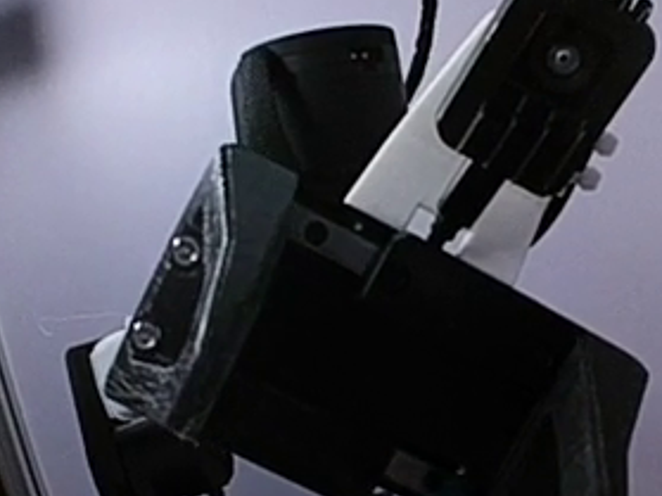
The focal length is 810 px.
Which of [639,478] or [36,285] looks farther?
[36,285]

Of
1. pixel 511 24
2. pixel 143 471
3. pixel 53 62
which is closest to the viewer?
pixel 511 24

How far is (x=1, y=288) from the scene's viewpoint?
74.7cm

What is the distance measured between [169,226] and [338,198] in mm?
479

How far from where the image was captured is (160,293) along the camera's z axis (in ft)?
0.618

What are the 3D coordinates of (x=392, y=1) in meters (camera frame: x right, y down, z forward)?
(0.051, -0.222, 0.702)

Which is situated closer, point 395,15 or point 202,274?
point 202,274

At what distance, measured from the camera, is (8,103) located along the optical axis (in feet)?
2.445

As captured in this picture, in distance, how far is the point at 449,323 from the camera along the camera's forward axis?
194 millimetres

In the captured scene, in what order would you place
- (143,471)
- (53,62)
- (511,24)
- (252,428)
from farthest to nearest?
(53,62) → (143,471) → (252,428) → (511,24)

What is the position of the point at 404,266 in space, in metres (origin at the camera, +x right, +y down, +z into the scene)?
(0.018, 0.005, 0.191)

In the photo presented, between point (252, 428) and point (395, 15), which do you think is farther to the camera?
point (395, 15)

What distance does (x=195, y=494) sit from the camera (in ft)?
1.756

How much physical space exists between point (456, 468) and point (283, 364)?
5.3cm

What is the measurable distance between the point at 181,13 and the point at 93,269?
24.9cm

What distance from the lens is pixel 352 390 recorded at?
0.654 feet

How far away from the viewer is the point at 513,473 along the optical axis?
186 millimetres

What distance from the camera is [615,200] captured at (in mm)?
685

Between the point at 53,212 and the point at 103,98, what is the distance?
0.116 meters

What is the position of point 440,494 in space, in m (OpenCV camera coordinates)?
(0.027, 0.064, 0.200)

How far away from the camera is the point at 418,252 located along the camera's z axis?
0.190 metres
